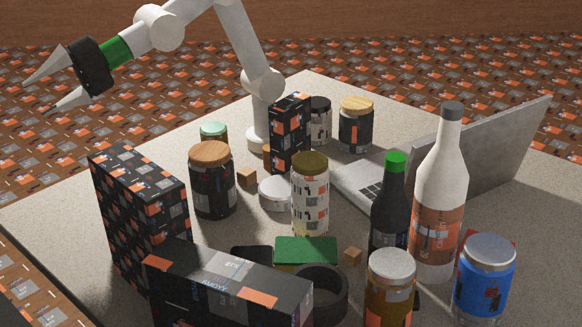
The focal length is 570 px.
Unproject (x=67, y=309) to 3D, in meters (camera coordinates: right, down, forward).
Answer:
(-0.816, 0.536, 2.091)

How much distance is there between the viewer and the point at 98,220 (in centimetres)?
107.2

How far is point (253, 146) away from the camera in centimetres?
125.4

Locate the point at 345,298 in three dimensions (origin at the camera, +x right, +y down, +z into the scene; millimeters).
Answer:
(80, 198, 838)

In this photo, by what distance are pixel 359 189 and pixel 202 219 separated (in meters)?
0.309

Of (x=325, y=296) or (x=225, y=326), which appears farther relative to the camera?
(x=325, y=296)

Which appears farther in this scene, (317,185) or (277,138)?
(277,138)

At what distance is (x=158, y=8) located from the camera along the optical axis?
3.332ft

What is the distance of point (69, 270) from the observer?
96.0 cm

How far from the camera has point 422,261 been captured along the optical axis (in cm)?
89.7

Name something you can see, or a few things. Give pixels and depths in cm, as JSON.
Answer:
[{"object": "jar", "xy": [482, 279], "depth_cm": 77.9}, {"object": "box", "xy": [137, 207], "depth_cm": 76.7}]

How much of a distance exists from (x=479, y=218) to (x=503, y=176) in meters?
0.120

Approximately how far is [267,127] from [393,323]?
1.907ft

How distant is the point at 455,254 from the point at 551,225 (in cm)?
24.6

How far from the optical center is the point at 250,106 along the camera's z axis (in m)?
1.456

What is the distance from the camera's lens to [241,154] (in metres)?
1.263

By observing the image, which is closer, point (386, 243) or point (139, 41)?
point (386, 243)

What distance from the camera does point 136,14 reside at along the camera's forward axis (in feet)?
3.359
